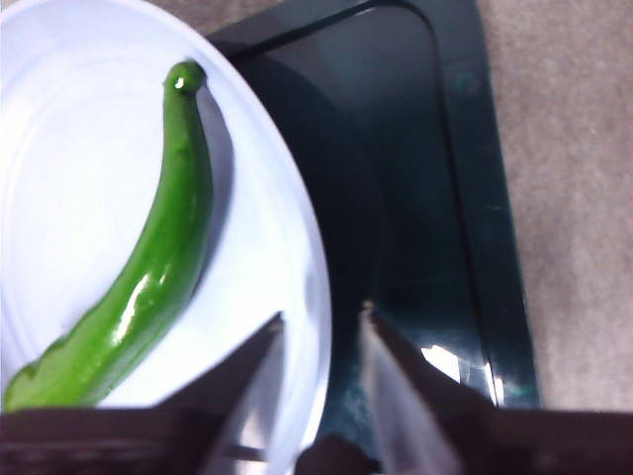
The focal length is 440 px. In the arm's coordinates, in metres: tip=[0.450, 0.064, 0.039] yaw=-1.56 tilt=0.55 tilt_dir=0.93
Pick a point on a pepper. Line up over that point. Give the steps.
Pepper: at (82, 366)
Going straight down, the gripper lands at: (324, 322)
Error right in the image ≈ -0.083 m
Error up in the image ≈ -0.021 m
Image right, in the arm's axes = (cos(yaw), sin(yaw)) = (cos(-1.56), sin(-1.56)) = (0.011, -1.000)
Image up, in the arm's axes = (-sin(yaw), cos(yaw)) = (1.000, 0.011)
Move = error right × image right + error up × image up = -0.083 × (0.011, -1.000) + (-0.021) × (1.000, 0.011) = (-0.022, 0.083) m
Target = tip + move = (0.450, 0.064) + (-0.022, 0.083) = (0.428, 0.147) m
Distance to move = √((-0.022)² + 0.083²) = 0.086 m
Lined up before the move (within 0.02 m)? 0.086 ≥ 0.02, so no
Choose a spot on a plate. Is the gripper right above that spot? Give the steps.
Plate: at (86, 64)
Going straight down, the gripper lands at: (324, 322)
Error right in the image ≈ -0.096 m
Error up in the image ≈ 0.086 m
Image right, in the arm's axes = (cos(yaw), sin(yaw)) = (cos(-1.56), sin(-1.56)) = (0.011, -1.000)
Image up, in the arm's axes = (-sin(yaw), cos(yaw)) = (1.000, 0.011)
Move = error right × image right + error up × image up = -0.096 × (0.011, -1.000) + 0.086 × (1.000, 0.011) = (0.085, 0.097) m
Target = tip + move = (0.450, 0.064) + (0.085, 0.097) = (0.535, 0.161) m
Distance to move = √(0.085² + 0.097²) = 0.129 m
Lined up (within 0.02 m)? 0.129 ≥ 0.02, so no
